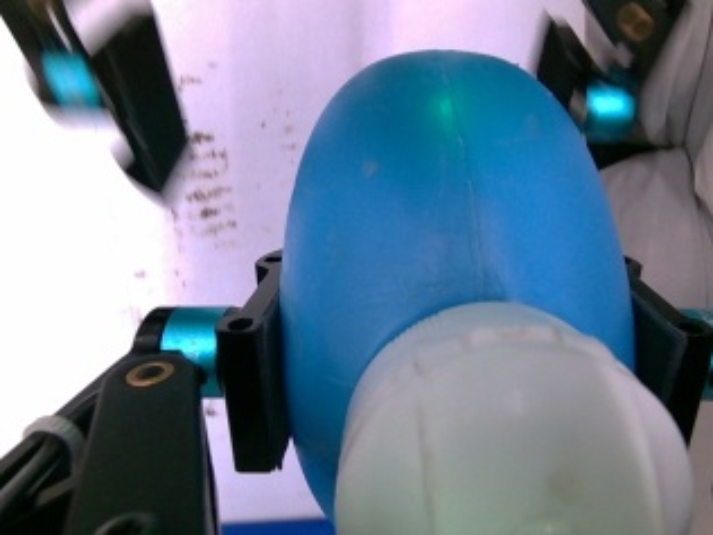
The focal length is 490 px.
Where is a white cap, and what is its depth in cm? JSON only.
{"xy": [513, 445], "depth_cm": 5.3}
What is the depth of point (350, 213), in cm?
8.1
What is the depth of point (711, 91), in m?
0.412
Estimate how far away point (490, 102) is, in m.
0.087
